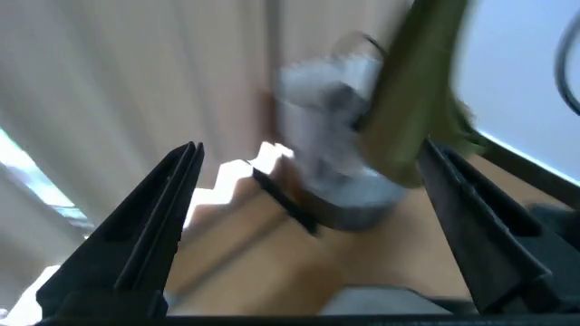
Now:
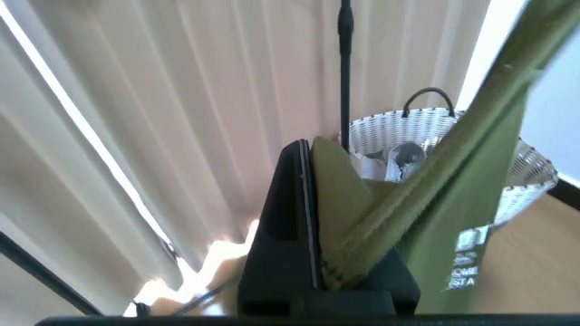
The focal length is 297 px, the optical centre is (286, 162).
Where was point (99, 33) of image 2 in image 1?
out of view
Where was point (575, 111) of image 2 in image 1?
[481, 66]
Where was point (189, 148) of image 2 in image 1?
[87, 100]
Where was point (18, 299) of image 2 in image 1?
out of view
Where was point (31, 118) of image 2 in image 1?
out of view
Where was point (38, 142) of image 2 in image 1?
out of view
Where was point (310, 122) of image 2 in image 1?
[236, 74]
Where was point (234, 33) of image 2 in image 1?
out of view
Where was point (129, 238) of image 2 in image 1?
[15, 218]
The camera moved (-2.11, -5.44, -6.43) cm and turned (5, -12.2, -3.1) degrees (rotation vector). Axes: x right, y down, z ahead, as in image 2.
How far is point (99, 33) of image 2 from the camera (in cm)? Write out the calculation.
Same point in image 1: out of view, so can't triangulate
Depth by eye ≈ 56.7 cm
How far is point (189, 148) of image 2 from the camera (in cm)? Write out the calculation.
Same point in image 1: (87, 100)
Lens distortion: small
With the camera's turn undone = (87, 100) rotated by (-5, 12.2, 3.1) degrees = (173, 124)
Parallax in y = 124 - 148 = -24 px
Pixels from centre = 124 - 162 = -38 px
Depth = (focal length × move down - pixels from centre × move ahead) / parallax = (297 × (-5.44) - (-38) × (-6.43)) / (-24) = (-1615.68 - 244.34) / (-24) = -1860.02 / (-24) = 77.5 cm
